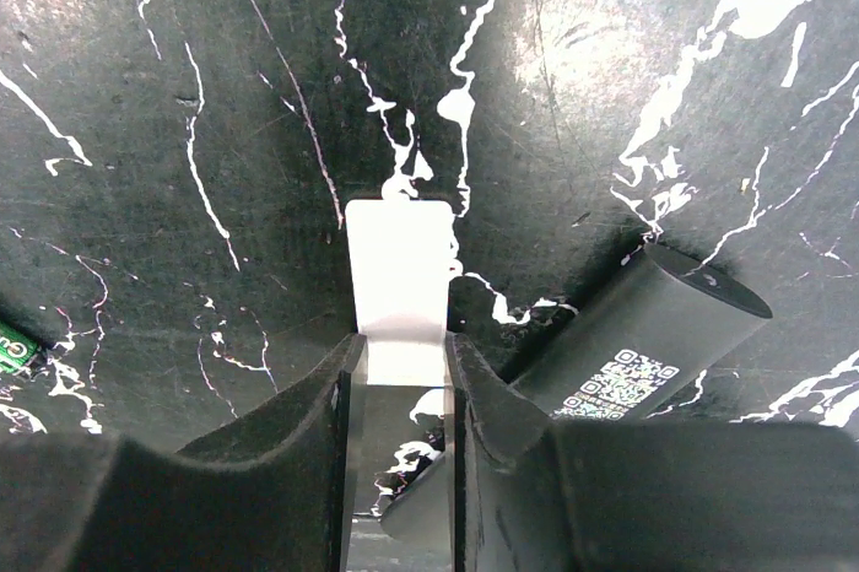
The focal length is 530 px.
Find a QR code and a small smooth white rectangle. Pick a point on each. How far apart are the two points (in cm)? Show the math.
QR code: pixel (631, 376), depth ≈ 13.7 cm
Small smooth white rectangle: pixel (399, 231), depth ≈ 12.4 cm
Gap across the image ≈ 6.9 cm
Depth gap = 13.7 - 12.4 = 1.3 cm
Total distance = √(gap across the image² + depth gap²) = √(6.9² + 1.3²) = 7.0 cm
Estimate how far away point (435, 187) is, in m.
0.12
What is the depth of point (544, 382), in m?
0.14
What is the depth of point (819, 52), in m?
0.10
